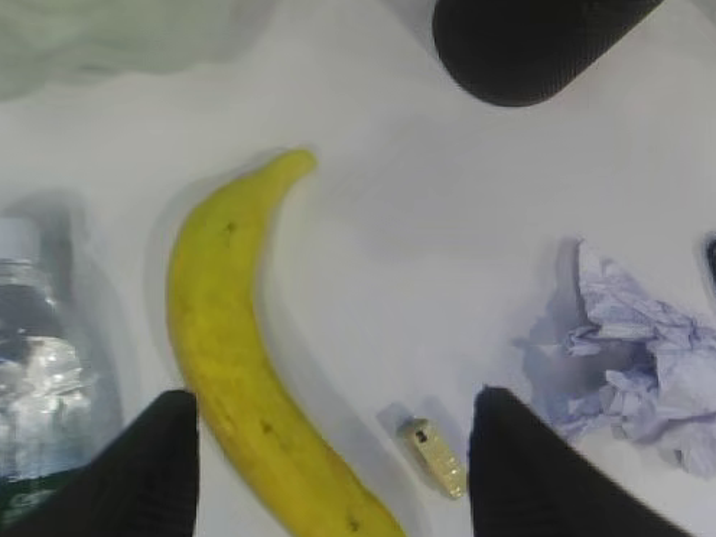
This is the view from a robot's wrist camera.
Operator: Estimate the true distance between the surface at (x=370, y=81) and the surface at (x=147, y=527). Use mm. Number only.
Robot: 281
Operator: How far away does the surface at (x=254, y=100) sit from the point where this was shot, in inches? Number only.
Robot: 12.8
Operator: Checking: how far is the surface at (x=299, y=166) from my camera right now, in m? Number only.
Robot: 0.309
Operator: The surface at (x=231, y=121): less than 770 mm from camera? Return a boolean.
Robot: true
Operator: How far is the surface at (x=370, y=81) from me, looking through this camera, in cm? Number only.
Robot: 34.0
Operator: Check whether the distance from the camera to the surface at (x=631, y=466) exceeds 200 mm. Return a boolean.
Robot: true
